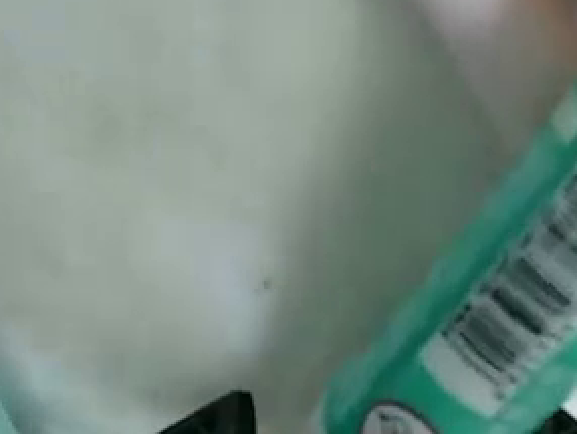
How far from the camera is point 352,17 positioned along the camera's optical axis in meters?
0.12

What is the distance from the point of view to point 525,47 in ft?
0.36

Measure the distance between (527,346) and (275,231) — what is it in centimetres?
3.9

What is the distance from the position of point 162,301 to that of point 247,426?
0.02 metres

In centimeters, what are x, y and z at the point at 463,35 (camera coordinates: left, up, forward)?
(-2.1, 2.1, 11.0)

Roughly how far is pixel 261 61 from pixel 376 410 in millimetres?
47

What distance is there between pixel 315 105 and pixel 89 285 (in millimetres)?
41

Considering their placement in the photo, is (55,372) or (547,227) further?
(55,372)

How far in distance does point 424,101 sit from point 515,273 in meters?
0.03

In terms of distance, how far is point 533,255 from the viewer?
9.9 centimetres

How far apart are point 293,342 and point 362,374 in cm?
1.4

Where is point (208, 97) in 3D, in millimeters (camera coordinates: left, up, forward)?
(10, 15, 118)

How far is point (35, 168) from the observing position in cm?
12.3

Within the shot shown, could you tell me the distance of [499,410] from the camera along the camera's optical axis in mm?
108

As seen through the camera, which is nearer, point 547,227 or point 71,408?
point 547,227

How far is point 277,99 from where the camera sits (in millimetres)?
118

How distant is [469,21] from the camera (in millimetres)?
110

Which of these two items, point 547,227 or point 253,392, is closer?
point 547,227

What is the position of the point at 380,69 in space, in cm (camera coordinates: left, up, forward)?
(-1.2, 1.8, 11.7)

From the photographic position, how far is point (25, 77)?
0.12 meters

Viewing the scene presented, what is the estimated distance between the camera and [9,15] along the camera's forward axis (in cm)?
11.6
